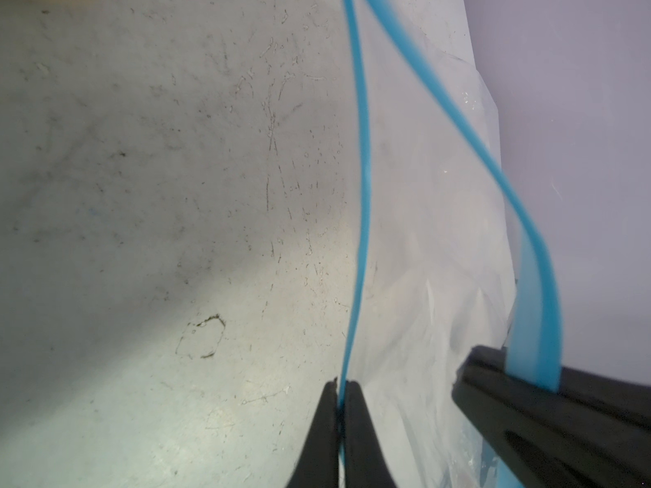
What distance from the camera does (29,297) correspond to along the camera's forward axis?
0.112m

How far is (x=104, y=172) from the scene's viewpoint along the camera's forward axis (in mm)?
129

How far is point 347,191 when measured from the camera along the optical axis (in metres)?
0.229

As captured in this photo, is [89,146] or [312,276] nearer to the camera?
[89,146]

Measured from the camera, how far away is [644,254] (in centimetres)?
44.9

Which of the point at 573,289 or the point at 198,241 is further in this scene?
the point at 573,289

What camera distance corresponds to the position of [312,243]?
0.202 meters

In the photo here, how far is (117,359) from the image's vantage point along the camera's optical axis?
0.127 meters

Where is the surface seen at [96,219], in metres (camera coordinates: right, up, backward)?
(-0.097, 0.010, -0.126)

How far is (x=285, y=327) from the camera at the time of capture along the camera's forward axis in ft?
0.598

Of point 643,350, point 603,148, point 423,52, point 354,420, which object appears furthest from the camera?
point 643,350

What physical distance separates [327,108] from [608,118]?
0.513 m

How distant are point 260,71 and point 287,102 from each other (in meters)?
0.024

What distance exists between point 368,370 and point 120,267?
18.4 cm

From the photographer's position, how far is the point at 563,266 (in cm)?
53.7

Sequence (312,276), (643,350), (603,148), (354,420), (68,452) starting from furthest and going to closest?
1. (643,350)
2. (603,148)
3. (312,276)
4. (68,452)
5. (354,420)

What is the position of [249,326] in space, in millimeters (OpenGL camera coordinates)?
(-44, -45, -167)

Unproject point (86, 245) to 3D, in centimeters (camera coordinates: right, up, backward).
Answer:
(-9.9, -0.1, -12.3)

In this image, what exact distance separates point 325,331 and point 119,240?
5.21 inches

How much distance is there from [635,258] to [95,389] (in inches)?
28.96

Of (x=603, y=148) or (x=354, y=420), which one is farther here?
(x=603, y=148)

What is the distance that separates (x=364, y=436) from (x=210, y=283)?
114 millimetres

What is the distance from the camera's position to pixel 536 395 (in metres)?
0.064
